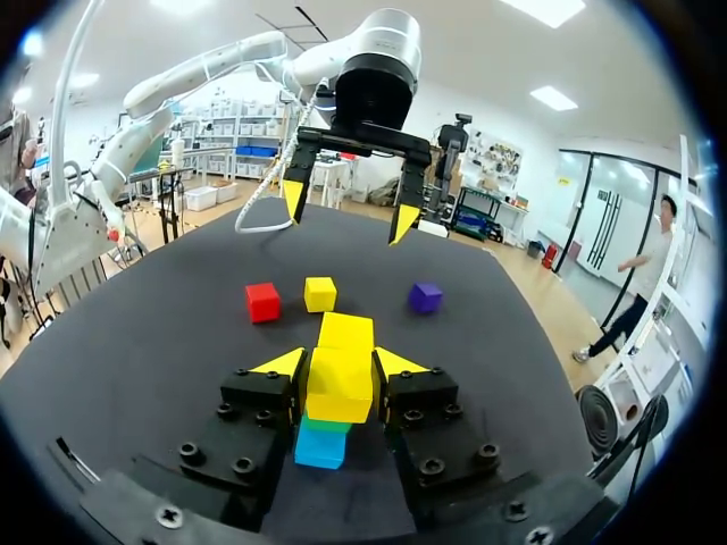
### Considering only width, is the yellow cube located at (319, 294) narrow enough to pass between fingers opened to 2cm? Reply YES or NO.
NO.

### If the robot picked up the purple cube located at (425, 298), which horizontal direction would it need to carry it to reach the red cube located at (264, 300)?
Left.

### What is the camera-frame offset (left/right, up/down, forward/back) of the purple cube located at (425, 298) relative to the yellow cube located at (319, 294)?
13.1cm to the right, 1.0cm down, 3.1cm forward.

